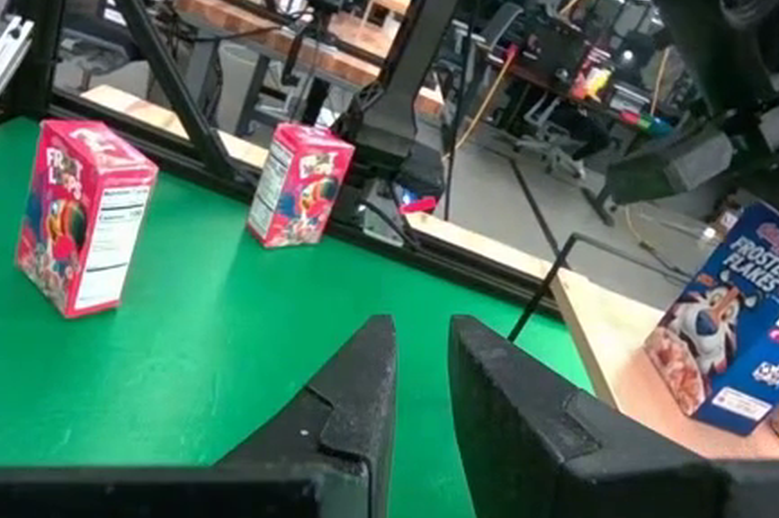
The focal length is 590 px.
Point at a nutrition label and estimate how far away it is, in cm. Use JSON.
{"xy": [123, 202], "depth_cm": 39.1}
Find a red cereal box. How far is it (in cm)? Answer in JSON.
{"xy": [96, 178], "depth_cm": 37.1}
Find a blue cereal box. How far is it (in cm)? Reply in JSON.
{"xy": [774, 297], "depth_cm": 32.4}
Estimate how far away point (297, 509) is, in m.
0.034
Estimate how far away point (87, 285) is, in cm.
40.7
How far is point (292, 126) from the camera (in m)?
0.580
